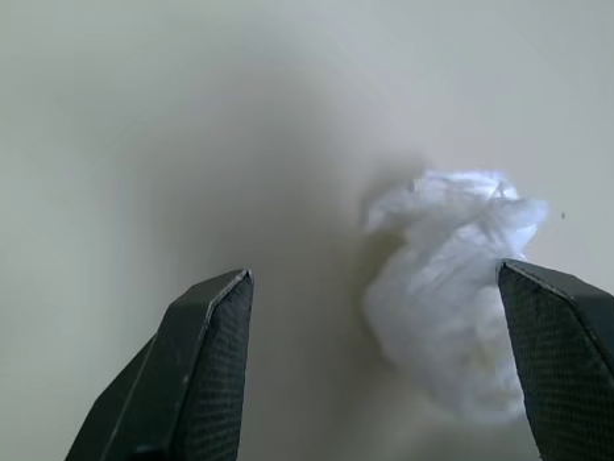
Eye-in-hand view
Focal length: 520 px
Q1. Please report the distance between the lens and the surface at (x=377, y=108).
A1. 18 centimeters

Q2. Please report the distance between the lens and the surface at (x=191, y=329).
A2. 7 centimeters

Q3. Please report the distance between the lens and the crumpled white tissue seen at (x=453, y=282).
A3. 11 centimeters

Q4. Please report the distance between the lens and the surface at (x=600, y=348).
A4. 6 centimeters

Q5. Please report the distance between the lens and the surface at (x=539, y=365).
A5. 8 centimeters

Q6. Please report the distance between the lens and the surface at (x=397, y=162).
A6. 17 centimeters

